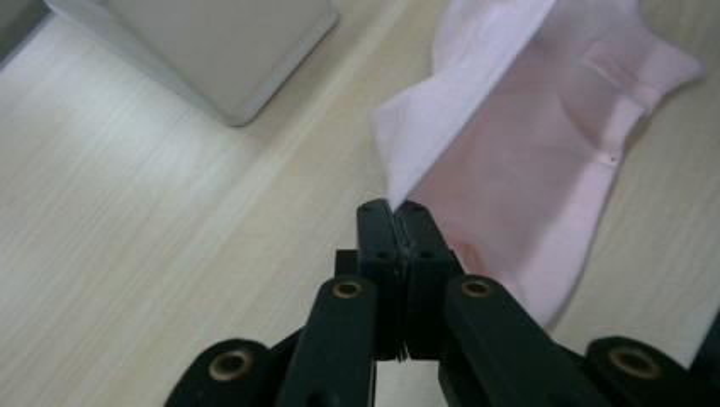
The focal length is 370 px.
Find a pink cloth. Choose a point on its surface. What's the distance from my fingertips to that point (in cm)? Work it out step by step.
Where the fingertips would meet: at (391, 228), depth ≈ 11.4 cm
Pink cloth: at (501, 134), depth ≈ 17.4 cm
Ahead = object depth - fingertip depth = 17.4 - 11.4 = 6.0 cm
Right of the fingertips ≈ 5.8 cm
Down from the fingertips ≈ -4.0 cm
Straight-line distance = √(ahead² + right² + down²) = √(6.0² + 5.8² + (-4.0)²) = 9.3 cm
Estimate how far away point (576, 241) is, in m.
0.145
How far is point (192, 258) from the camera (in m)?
0.206
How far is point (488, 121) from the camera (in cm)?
17.9
